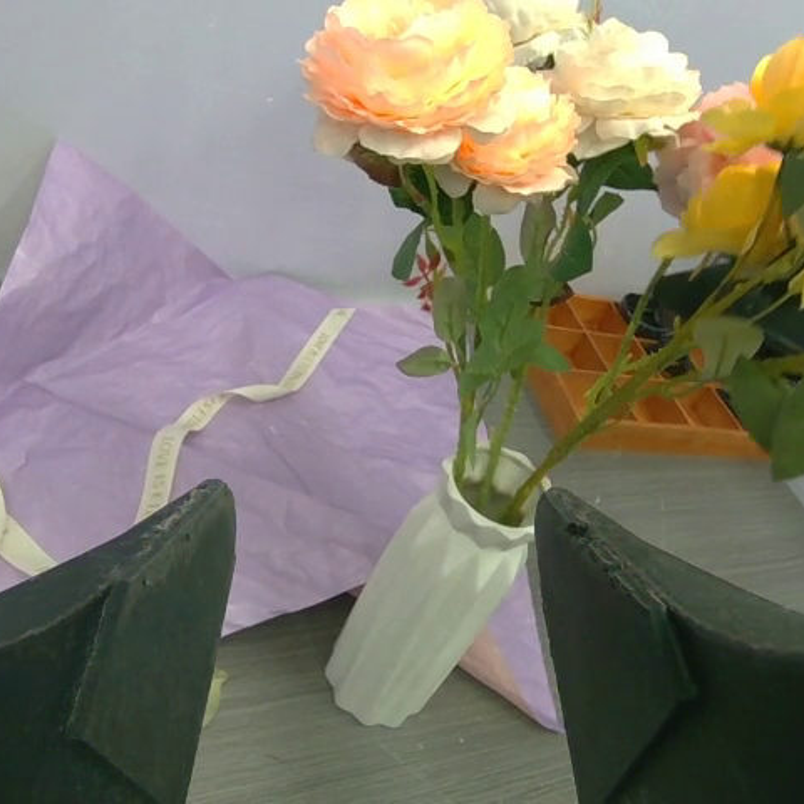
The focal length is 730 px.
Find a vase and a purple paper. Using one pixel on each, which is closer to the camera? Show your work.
Vase: at (449, 565), depth: about 41.4 cm
Purple paper: at (124, 330), depth: about 74.0 cm
Compare the depths: 41.4 < 74.0
Closer: vase
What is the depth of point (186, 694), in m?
0.112
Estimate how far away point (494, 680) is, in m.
0.575
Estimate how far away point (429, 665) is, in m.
0.476
